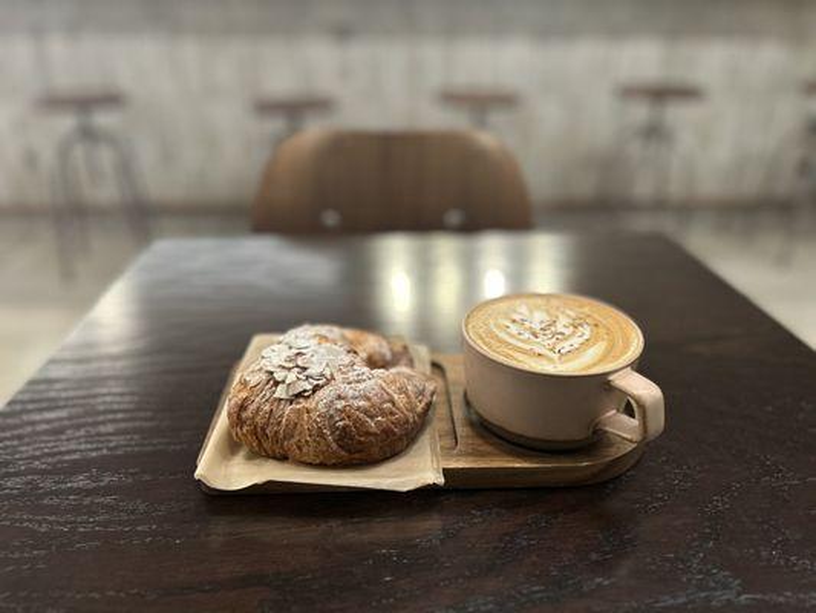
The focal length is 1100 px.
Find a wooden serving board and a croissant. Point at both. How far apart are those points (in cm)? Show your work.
Wooden serving board: at (484, 449), depth ≈ 69.5 cm
Croissant: at (329, 397), depth ≈ 67.7 cm
Offset in the image plane ≈ 10.3 cm
Depth offset = 69.5 - 67.7 = 1.8 cm
Straight-line distance = √(offset in the image plane² + depth offset²) = √(10.3² + 1.8²) = 10.5 cm
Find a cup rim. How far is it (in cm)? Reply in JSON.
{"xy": [544, 373], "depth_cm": 66.9}
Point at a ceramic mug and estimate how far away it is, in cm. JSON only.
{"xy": [561, 400], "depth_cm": 67.1}
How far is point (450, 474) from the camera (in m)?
0.675
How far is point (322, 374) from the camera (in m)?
0.692
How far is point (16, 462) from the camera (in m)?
0.693
